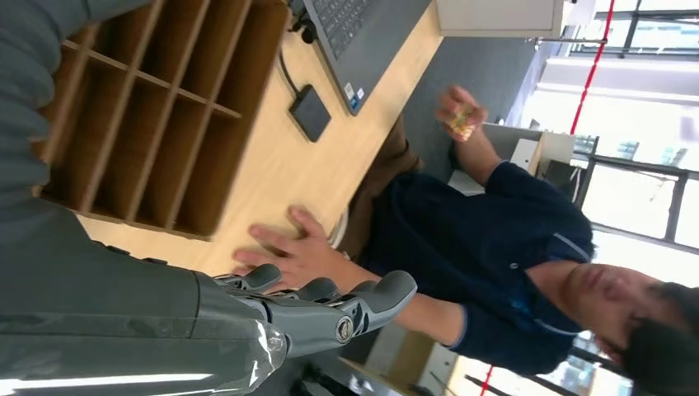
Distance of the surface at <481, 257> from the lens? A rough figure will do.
66 cm
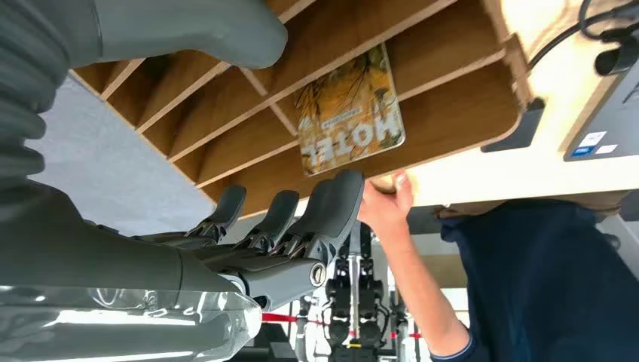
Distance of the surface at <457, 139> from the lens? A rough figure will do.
14 cm
